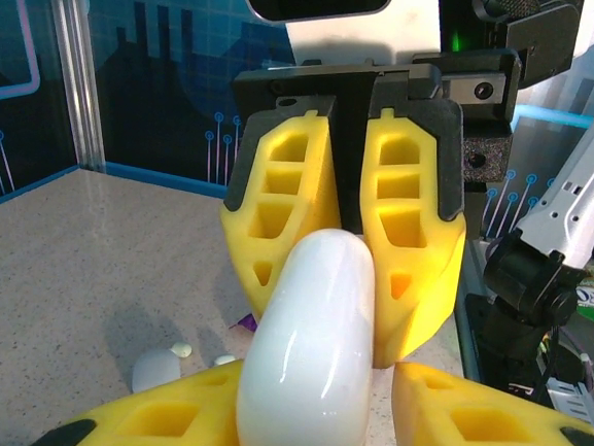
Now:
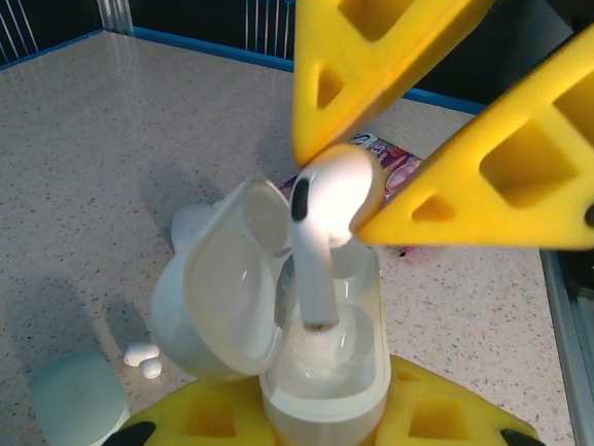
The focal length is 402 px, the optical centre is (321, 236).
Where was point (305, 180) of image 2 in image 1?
moved
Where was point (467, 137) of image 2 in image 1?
moved
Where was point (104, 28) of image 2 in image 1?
[78, 165]
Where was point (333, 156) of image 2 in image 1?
moved
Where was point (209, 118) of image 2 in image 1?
[171, 255]
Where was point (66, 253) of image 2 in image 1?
[29, 406]
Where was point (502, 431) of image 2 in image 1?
on the gripper
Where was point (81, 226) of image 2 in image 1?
[46, 375]
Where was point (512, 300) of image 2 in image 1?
hidden
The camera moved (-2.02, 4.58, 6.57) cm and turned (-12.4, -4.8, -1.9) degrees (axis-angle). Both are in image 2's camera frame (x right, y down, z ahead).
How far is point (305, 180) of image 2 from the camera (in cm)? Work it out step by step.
Match in image 1: it moved, so can't triangulate
Depth ≈ 6.5 cm
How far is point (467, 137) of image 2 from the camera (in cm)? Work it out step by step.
Match in image 1: it moved, so can't triangulate
Depth ≈ 5.8 cm
